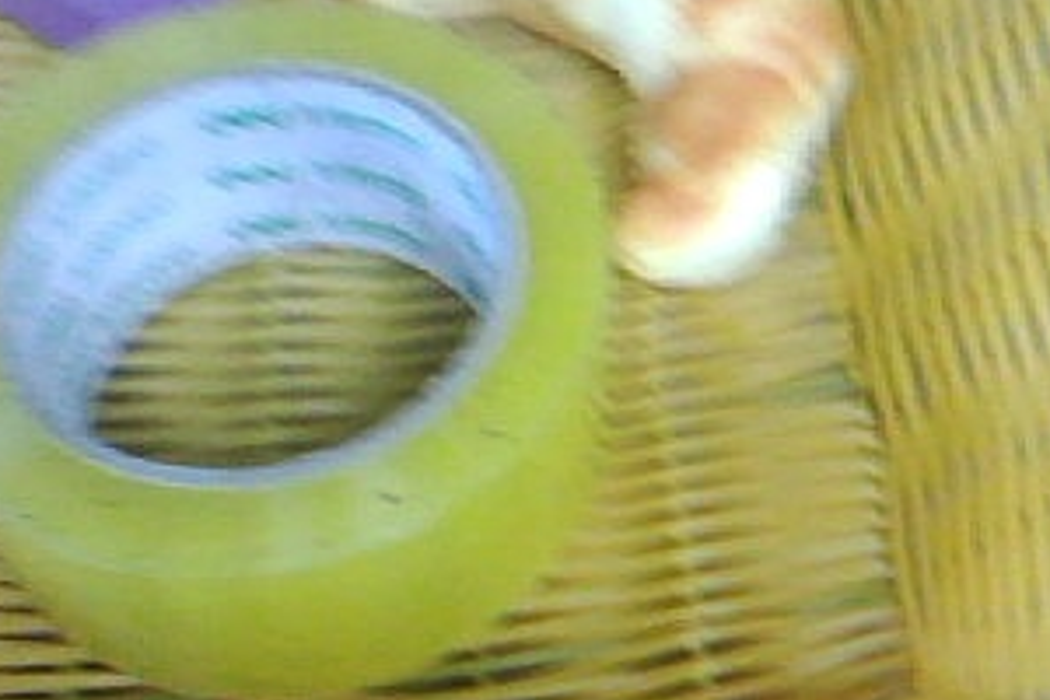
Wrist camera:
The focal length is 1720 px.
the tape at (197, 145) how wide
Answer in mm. 107 mm
